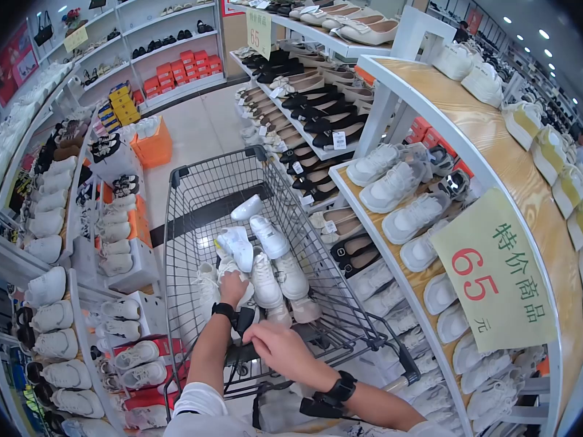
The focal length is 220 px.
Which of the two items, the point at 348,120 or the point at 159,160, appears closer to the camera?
the point at 348,120

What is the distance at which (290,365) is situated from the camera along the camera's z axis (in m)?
0.27

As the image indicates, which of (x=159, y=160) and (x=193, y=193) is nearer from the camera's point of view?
(x=193, y=193)

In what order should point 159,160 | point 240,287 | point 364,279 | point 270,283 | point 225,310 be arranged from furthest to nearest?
point 159,160, point 364,279, point 270,283, point 240,287, point 225,310

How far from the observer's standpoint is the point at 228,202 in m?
1.61

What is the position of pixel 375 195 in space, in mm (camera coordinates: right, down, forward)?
(231, -64, 588)

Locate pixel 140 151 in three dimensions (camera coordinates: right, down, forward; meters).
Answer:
(-1.212, -0.550, 1.444)

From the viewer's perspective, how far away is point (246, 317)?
1.536 ft

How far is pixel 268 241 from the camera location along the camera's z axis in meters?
0.77

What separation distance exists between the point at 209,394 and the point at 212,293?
0.48m

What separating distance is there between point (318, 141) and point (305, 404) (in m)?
0.71

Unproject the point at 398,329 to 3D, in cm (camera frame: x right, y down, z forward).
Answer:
(40.2, 41.3, 69.3)

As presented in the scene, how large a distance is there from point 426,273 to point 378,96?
53.6cm

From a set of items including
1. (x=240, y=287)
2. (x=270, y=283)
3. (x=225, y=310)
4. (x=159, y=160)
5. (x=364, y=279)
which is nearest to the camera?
(x=225, y=310)

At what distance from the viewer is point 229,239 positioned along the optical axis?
798 mm

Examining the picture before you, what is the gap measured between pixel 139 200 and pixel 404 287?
163.7 cm

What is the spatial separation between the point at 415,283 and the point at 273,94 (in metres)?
0.90

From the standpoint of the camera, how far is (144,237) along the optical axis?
1200mm

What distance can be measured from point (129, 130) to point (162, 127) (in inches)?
12.51

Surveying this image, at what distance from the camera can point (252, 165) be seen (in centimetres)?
86.3

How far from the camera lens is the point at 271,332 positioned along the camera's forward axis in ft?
0.98

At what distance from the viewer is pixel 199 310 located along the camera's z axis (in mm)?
627

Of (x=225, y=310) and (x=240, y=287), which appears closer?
(x=225, y=310)
